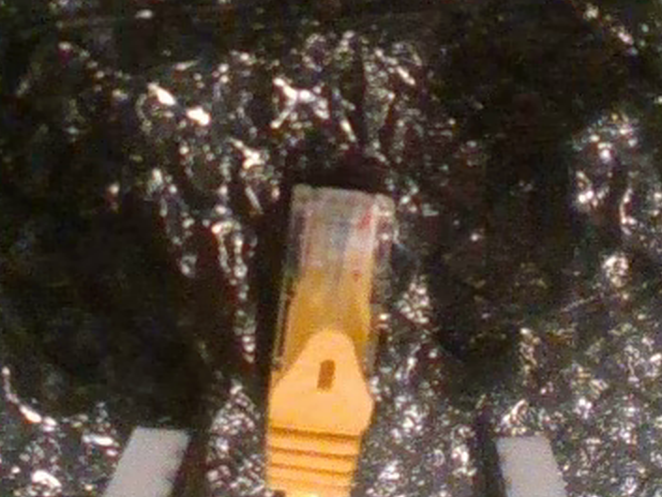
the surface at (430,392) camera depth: 6.1 in
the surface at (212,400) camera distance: 5.9 in
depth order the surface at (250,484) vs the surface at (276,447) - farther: The surface at (250,484)
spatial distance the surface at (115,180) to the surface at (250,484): 2.0 in
